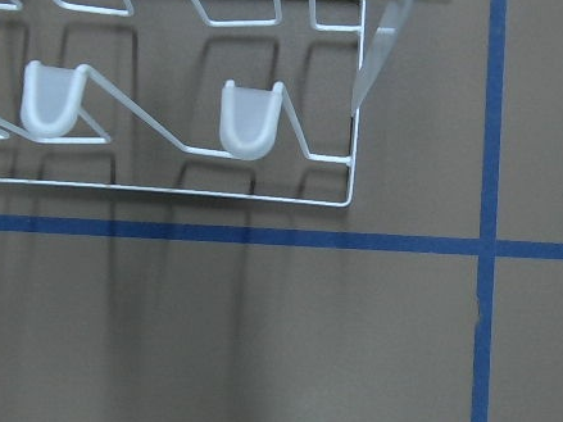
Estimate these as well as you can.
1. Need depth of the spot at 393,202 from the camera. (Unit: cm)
~35.4 centimetres
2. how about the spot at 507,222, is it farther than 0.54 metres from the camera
nope
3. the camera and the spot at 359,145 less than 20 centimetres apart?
nope
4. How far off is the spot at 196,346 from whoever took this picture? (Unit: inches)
~13.9 inches
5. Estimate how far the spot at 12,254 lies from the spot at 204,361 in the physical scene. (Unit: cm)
~13.2 centimetres
